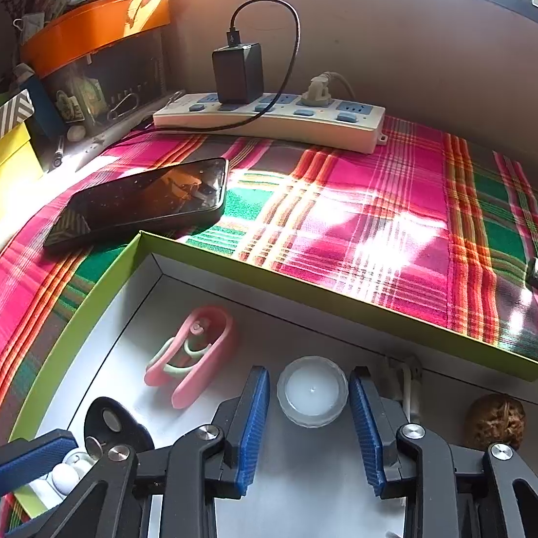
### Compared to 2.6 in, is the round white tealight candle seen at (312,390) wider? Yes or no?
no

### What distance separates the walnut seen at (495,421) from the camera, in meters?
The walnut seen at (495,421) appears at a camera distance of 0.096 m.

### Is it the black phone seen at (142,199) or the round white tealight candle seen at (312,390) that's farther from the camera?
When the black phone seen at (142,199) and the round white tealight candle seen at (312,390) are compared by camera distance, the farther is the black phone.

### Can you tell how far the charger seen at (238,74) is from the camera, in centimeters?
The distance from the camera to the charger seen at (238,74) is 23.0 cm.

